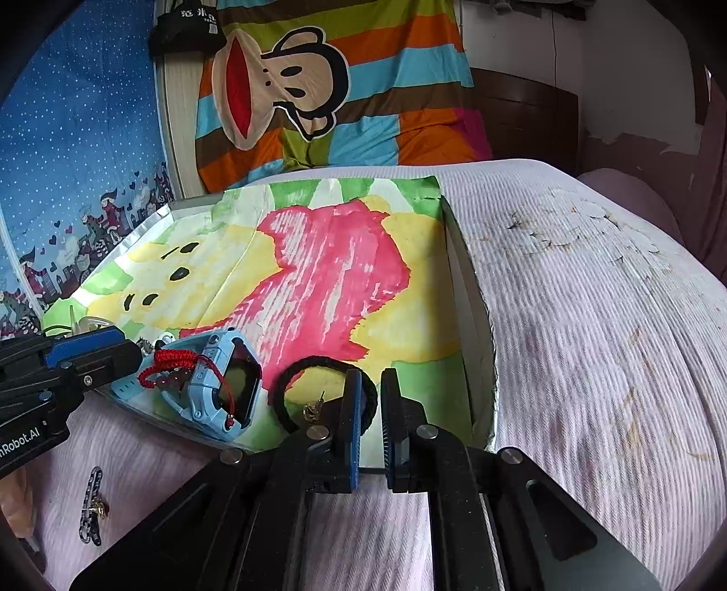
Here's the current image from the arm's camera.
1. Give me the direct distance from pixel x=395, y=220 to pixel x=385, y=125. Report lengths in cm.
98.2
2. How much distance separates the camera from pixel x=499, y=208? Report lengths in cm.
25.0
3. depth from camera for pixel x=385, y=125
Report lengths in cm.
96.8
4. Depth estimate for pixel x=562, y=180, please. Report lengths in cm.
27.0
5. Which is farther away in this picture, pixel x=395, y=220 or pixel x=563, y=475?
pixel x=395, y=220
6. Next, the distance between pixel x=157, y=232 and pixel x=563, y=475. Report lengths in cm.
43.5
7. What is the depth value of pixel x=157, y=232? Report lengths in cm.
27.2
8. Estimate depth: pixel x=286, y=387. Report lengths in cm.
14.5
